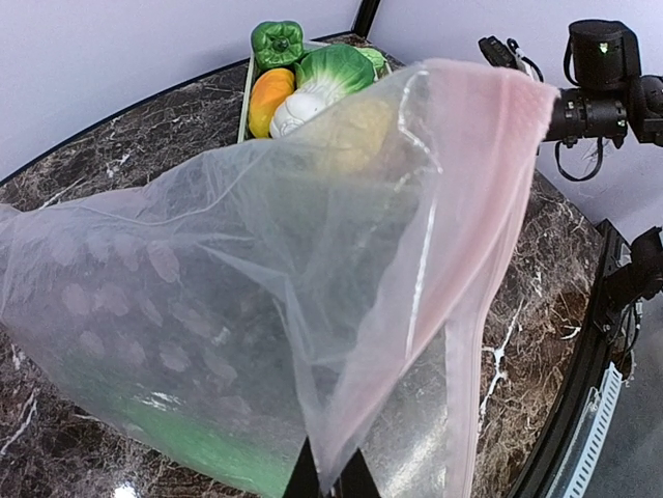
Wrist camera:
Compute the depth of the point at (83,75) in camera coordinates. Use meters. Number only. 0.369
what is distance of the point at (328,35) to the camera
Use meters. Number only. 0.705
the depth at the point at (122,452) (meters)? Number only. 0.246
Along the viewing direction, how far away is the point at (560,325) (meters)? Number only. 0.426
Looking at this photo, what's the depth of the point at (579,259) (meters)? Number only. 0.508
